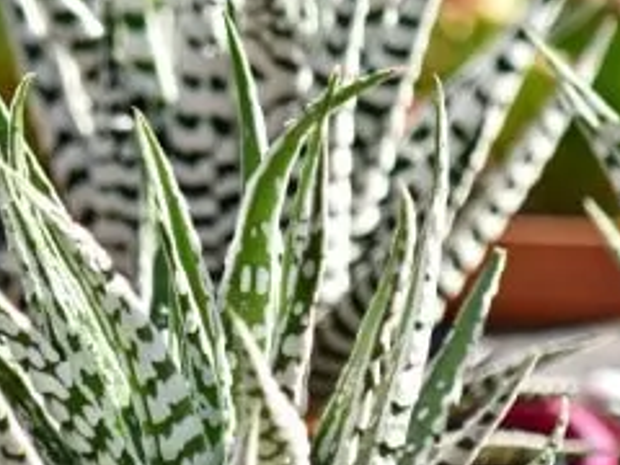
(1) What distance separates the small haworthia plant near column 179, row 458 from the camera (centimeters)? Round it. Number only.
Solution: 51
